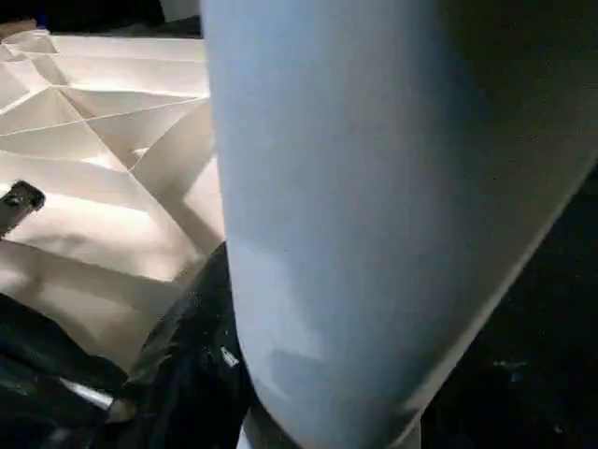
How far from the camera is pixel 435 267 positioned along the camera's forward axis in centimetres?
4.6

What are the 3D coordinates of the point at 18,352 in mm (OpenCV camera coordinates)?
(-131, 58, 172)

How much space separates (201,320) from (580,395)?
6.04 inches

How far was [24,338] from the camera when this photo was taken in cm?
17.5

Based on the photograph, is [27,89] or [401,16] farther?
[27,89]

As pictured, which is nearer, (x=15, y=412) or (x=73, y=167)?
(x=15, y=412)

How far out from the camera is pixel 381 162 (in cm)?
4.0

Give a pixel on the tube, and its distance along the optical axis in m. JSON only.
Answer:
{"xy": [374, 187], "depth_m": 0.042}

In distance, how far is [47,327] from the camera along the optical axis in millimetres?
179

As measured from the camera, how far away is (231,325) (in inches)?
3.04

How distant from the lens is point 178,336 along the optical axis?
0.071 meters

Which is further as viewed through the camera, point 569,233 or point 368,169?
point 569,233

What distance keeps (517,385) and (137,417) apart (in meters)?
0.066

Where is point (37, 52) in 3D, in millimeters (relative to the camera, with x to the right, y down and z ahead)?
(-303, -206, 427)

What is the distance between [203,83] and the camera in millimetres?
321

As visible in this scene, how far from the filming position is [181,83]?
0.325 metres

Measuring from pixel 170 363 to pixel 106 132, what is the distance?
26.0 cm
